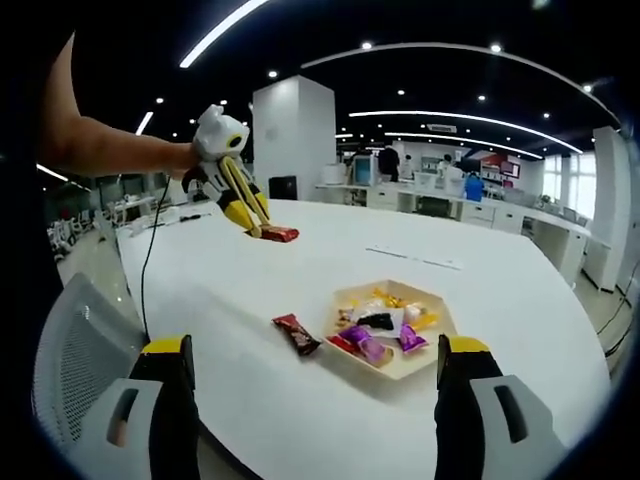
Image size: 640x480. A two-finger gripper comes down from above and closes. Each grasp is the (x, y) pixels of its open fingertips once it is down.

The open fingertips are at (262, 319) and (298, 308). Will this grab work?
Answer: No

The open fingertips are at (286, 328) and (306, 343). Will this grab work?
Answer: No

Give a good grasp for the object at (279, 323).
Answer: [[282, 341], [309, 329]]

